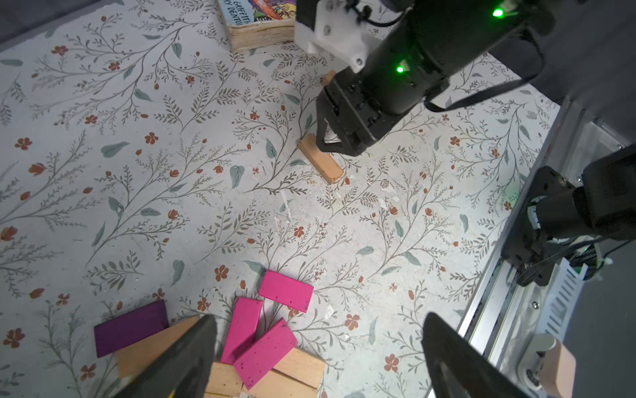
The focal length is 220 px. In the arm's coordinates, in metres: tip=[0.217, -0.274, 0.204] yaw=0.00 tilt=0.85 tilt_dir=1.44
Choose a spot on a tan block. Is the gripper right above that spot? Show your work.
Tan block: pixel (303, 366)
Spot straight below the gripper: (295, 304)
Gap right in the picture ≈ 0.010 m
Gap up in the picture ≈ -0.057 m
Picture right, in the arm's axes = (cos(yaw), sin(yaw)) = (cos(0.00), sin(0.00)) = (1.000, 0.000)
Picture up, in the arm's axes = (-sin(yaw), cos(yaw)) = (0.000, 1.000)
Move = gap right * picture right + gap up * picture up = 0.010 * (1.000, 0.000) + (-0.057) * (0.000, 1.000) = (0.010, -0.057) m
Target = tip + move = (0.217, -0.274) + (0.010, -0.057) = (0.227, -0.331) m
Length of the move = sqrt(0.010^2 + (-0.057)^2) = 0.058 m
Lined up (within 0.02 m)? 0.058 >= 0.02, so no
